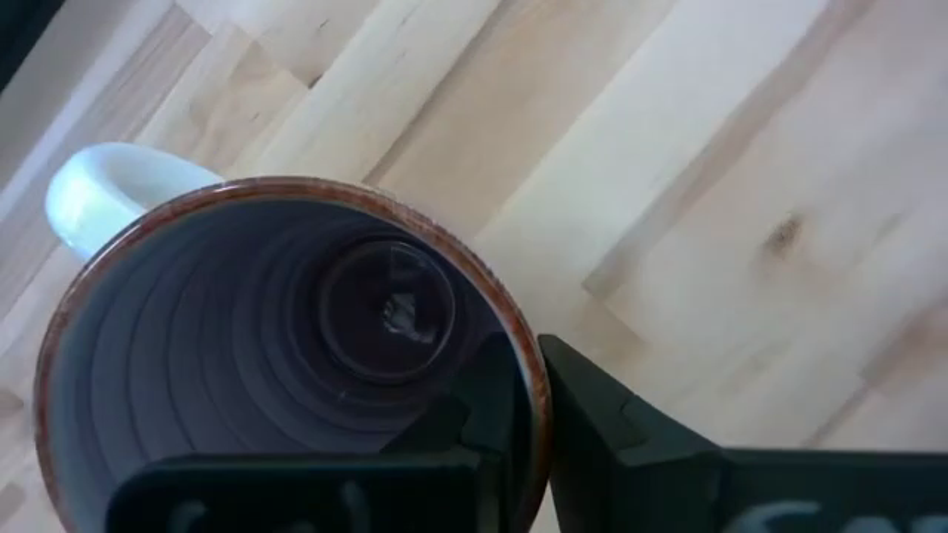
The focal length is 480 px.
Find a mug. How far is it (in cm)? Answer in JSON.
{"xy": [277, 310], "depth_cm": 13.7}
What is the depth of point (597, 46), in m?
0.19
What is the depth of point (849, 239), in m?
0.19
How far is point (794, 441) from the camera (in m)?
0.20
